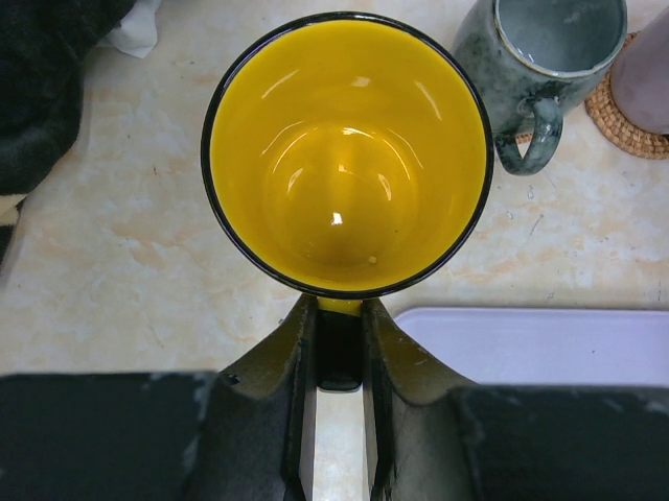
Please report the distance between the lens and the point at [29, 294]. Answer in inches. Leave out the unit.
11.6
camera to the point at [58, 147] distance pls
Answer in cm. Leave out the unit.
27.6
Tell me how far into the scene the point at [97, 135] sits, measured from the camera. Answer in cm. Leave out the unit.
31.1
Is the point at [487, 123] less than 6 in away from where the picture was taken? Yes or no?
yes
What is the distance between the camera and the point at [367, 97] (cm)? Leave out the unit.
15.5
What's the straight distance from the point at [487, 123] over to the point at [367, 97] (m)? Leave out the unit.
0.050
